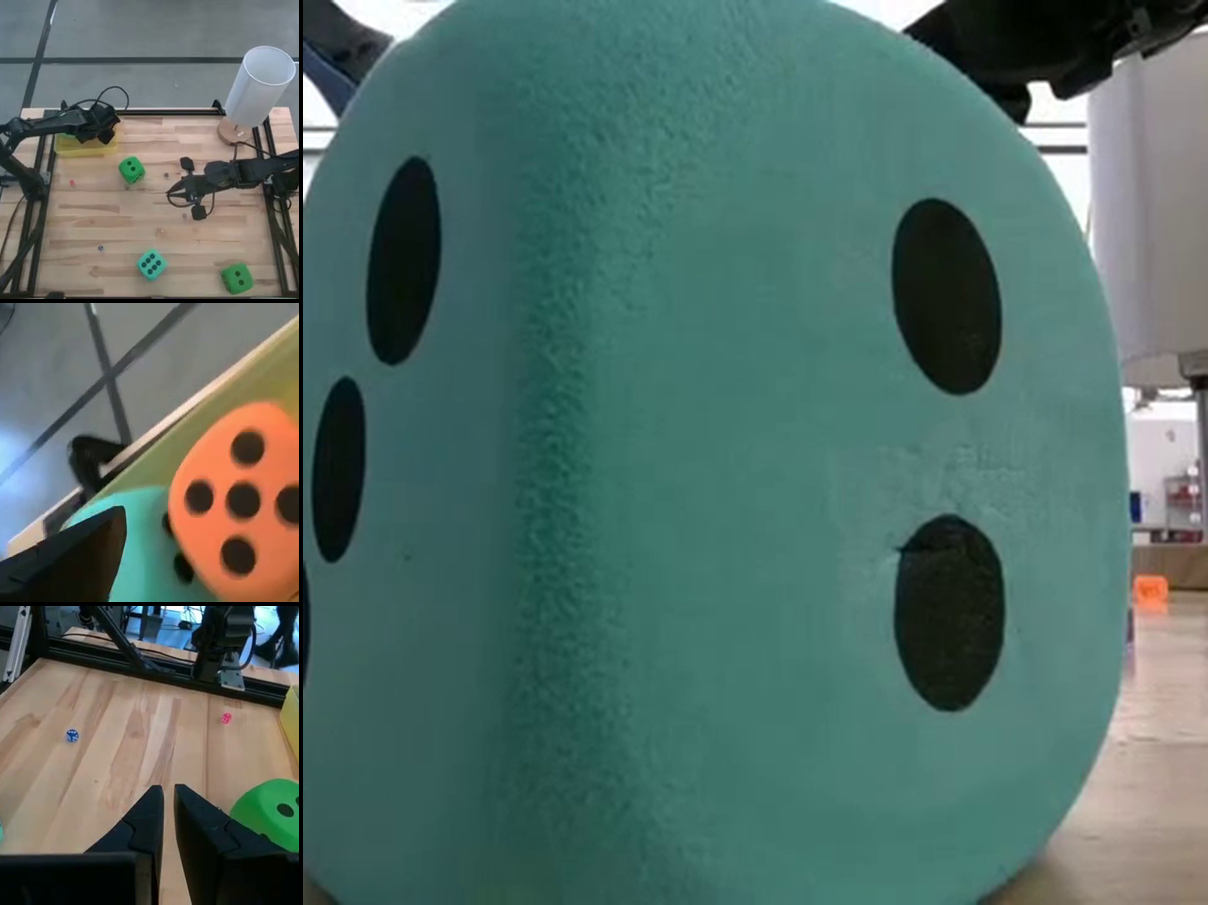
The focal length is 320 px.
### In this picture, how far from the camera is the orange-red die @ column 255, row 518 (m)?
It's about 0.12 meters away.

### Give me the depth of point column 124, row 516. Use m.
Point column 124, row 516 sits about 0.11 meters away.

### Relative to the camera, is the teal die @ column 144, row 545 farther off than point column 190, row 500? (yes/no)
Yes.

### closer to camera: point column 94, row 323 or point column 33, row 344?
That's point column 94, row 323.

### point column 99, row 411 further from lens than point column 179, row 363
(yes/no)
Yes.

